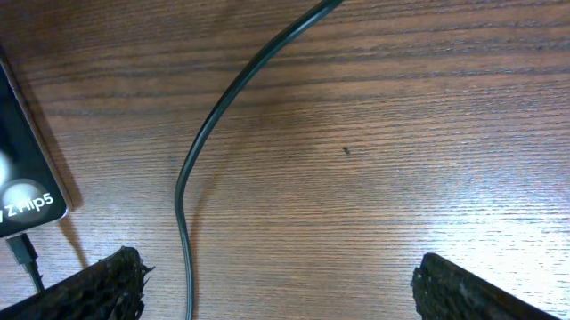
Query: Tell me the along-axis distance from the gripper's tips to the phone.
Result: ~0.082 m
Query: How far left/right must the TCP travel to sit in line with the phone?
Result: 0.158 m to the left
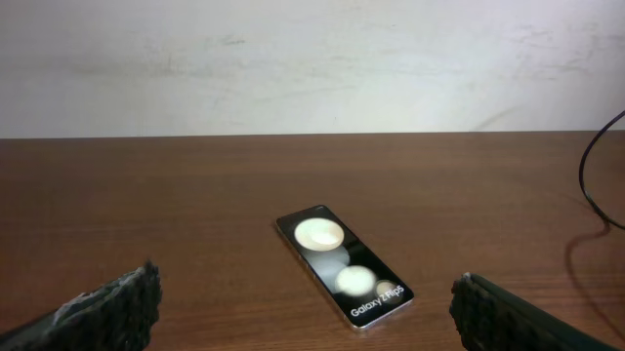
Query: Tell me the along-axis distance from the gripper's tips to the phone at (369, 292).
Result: ~0.146 m
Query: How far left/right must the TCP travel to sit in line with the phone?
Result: 0.053 m to the right
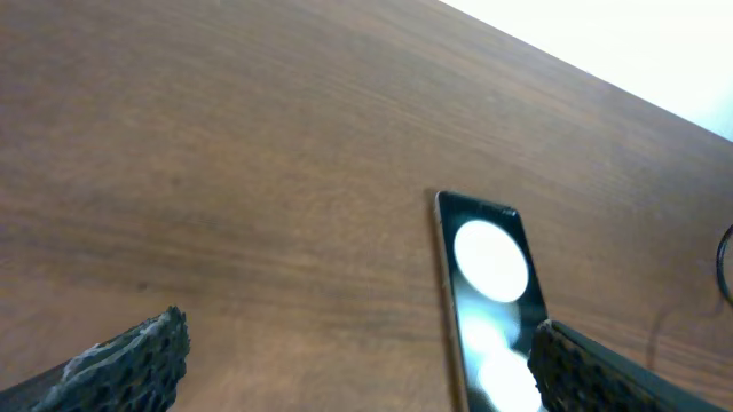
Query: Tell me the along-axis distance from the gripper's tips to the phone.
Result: ~0.101 m
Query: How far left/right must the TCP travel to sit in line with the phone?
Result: 0.079 m to the right
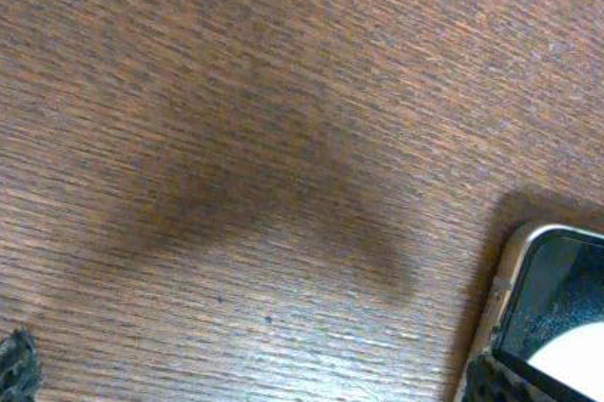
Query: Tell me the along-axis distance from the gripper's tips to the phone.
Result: ~0.025 m
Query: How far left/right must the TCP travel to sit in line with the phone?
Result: 0.089 m to the right
